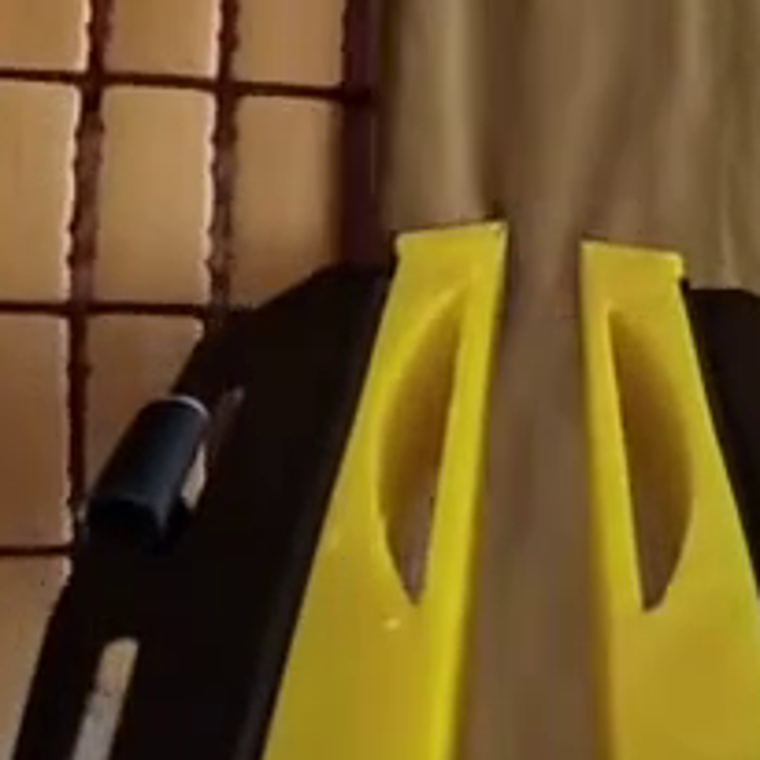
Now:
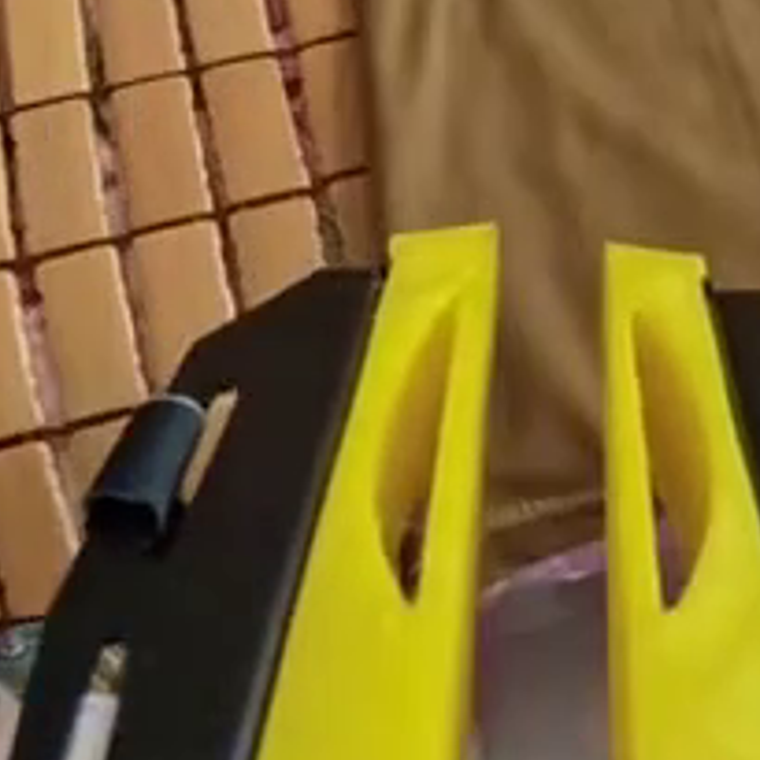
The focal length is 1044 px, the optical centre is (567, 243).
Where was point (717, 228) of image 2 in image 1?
out of view
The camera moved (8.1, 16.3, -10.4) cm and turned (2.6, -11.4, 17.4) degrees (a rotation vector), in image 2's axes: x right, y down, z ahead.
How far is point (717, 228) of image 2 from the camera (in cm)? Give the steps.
In image 1: out of view, so can't triangulate
Estimated depth ≈ 27.1 cm
